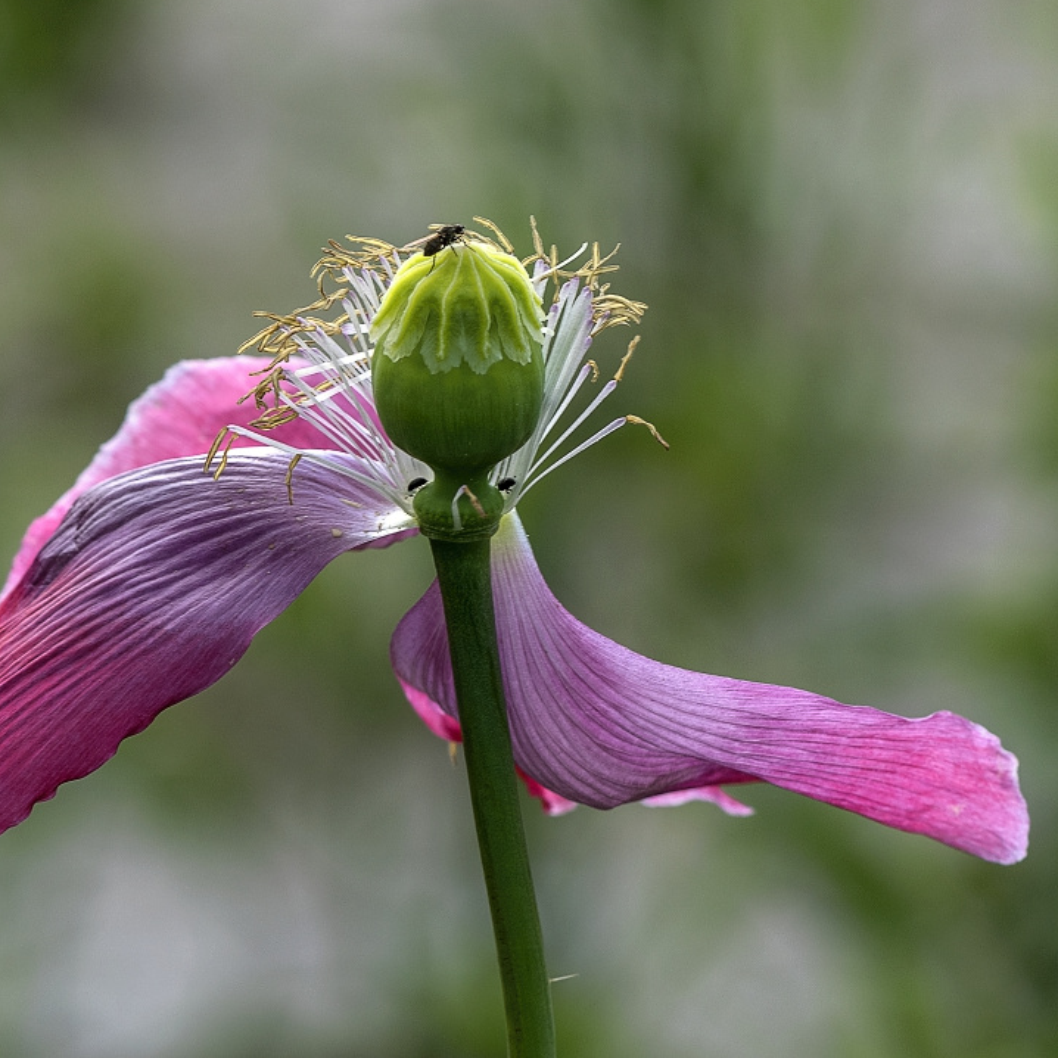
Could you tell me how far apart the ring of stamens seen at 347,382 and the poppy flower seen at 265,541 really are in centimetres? That's roughly 1.8 cm.
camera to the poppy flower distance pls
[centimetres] The depth is 19.9 cm.
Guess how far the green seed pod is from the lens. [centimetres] 18.7 cm.
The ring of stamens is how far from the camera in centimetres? Looks like 20.9 cm.
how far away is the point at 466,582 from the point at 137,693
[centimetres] Looks like 2.7 cm.
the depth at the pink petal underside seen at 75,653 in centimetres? It's roughly 19.2 cm from the lens.
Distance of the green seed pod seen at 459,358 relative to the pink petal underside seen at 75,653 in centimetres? approx 3.8 cm
